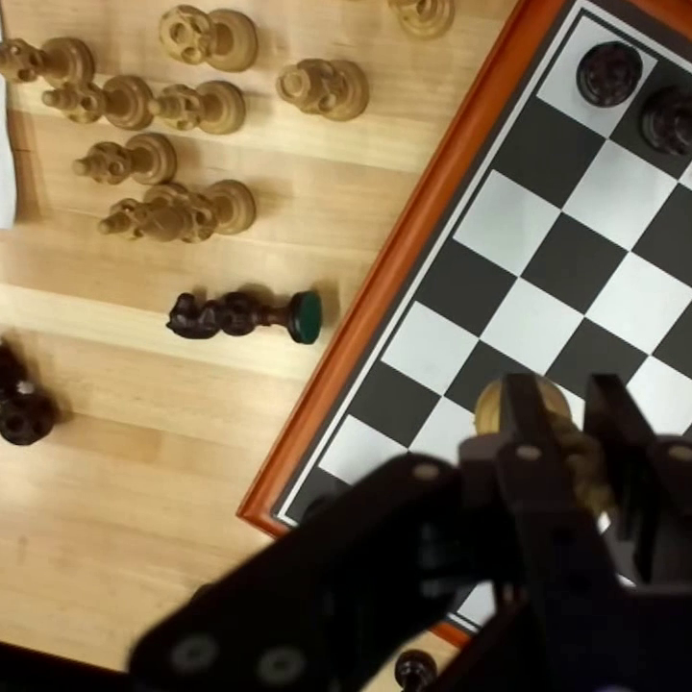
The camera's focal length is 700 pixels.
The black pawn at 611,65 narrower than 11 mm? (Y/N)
N
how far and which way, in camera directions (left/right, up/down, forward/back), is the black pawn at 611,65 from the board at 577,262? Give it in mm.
Right: 8 mm, up: 84 mm and back: 37 mm
